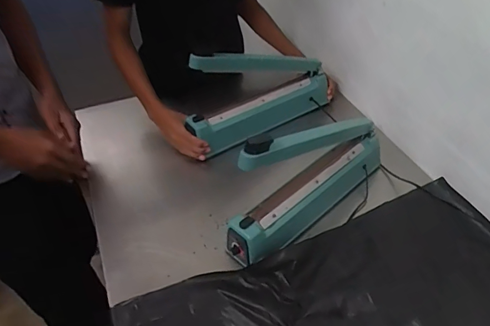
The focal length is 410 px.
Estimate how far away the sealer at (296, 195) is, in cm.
77.4
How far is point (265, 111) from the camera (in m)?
0.956
